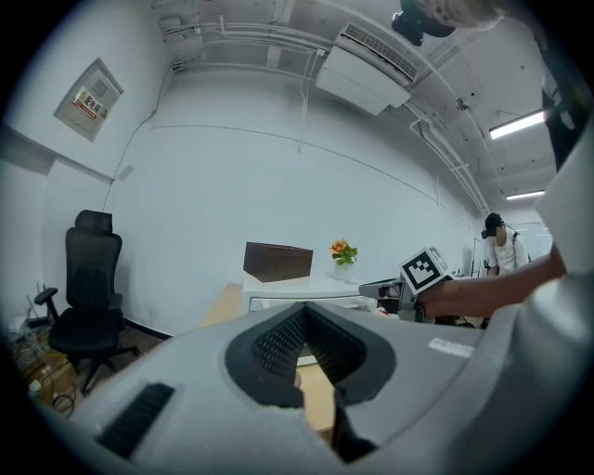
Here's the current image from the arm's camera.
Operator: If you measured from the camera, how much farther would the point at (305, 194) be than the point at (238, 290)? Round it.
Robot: 0.3 metres
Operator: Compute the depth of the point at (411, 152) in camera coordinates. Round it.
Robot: 1.7 metres
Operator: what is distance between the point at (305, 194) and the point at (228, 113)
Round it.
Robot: 1.2 metres
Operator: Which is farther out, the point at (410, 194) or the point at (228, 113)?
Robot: the point at (410, 194)
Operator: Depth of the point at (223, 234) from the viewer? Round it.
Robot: 1.1 metres
